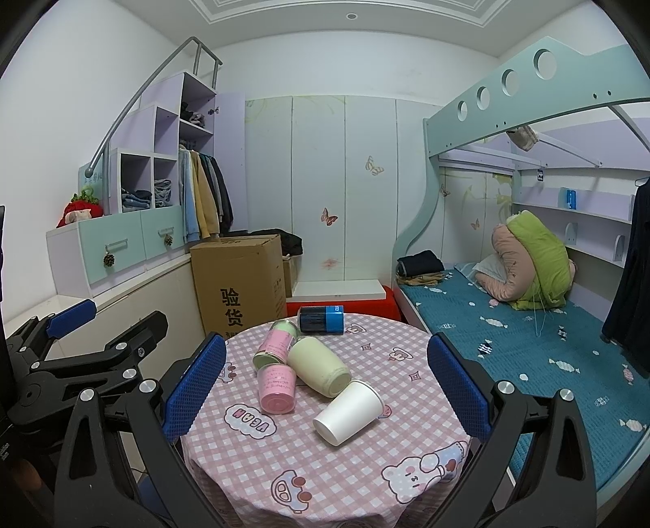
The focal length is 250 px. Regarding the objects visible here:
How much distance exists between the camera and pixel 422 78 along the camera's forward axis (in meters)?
1.519

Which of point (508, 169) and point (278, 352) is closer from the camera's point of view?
point (278, 352)

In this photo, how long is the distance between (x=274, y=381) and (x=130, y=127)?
1.441 meters

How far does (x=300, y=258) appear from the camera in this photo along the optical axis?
6.267ft

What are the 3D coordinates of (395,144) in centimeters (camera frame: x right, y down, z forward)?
(52.6, -89.4, 167.6)

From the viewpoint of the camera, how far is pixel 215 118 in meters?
1.550

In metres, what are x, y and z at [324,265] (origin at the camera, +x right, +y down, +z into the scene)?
(0.001, 0.004, 1.922)

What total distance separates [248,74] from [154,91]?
794 mm

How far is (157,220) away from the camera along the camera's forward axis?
104.9 cm

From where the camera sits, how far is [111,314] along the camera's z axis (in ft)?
2.061

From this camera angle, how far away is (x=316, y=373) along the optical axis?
379mm

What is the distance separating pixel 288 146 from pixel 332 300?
45.38 inches

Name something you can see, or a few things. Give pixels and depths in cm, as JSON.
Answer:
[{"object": "green-ended pink jar", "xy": [276, 343], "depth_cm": 45.6}, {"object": "cream-coloured cup", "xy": [319, 365], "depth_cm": 38.7}, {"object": "bunk bed", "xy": [507, 325], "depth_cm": 101.2}, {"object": "white paper cup", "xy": [349, 412], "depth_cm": 29.4}, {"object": "shorter pink jar", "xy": [277, 387], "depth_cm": 34.7}, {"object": "round table", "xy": [325, 459], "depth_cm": 26.5}]

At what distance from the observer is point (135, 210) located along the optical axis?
899 millimetres

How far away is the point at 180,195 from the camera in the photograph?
1250 millimetres

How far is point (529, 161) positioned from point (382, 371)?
185.0cm

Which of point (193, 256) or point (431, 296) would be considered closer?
point (193, 256)

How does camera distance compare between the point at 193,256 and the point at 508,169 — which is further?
the point at 508,169
